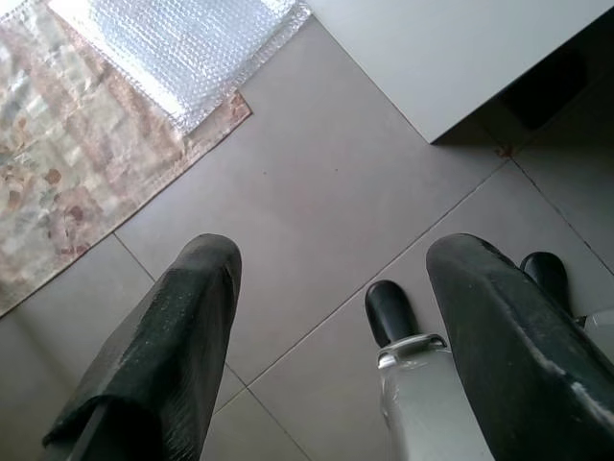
Prompt: Compared with pixel (455, 71), is pixel (570, 306) closer to the camera? Write 1 for yes and 0 for no.
Response: 0

Prompt: Tell me the distance between pixel (455, 71) and pixel (570, 306).
Response: 449 millimeters.

Prompt: Depth to pixel (479, 105), please.
Response: 428 millimeters.

Prompt: Give me the direct distance from pixel (455, 322) to pixel (556, 243).
Response: 654 millimeters.

